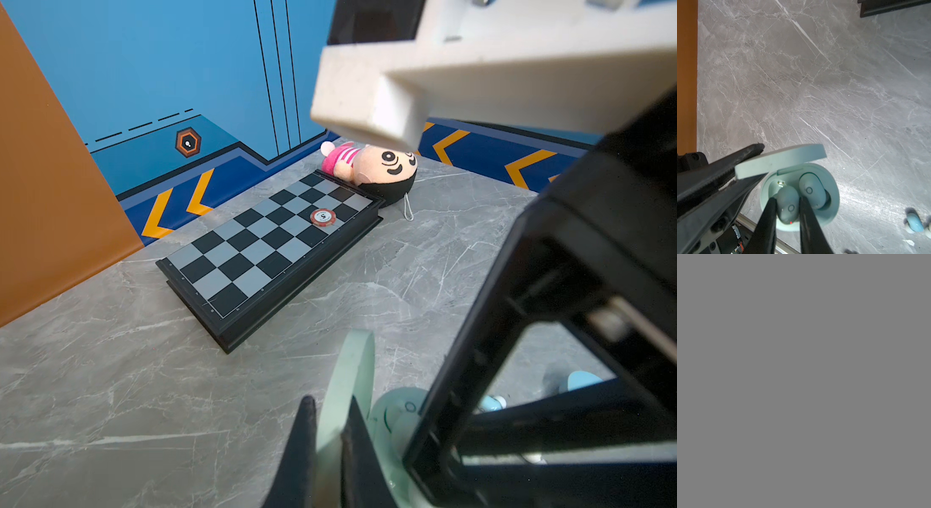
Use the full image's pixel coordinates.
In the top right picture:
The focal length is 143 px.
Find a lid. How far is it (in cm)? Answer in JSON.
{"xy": [780, 160], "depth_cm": 7.3}
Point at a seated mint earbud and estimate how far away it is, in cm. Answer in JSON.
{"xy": [811, 191], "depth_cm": 9.1}
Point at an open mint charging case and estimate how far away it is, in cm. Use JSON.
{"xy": [835, 204], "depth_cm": 9.3}
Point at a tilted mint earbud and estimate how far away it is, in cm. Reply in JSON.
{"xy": [788, 207], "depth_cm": 8.7}
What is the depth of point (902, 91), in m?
0.209
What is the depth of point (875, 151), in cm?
23.0
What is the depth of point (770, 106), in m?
0.344
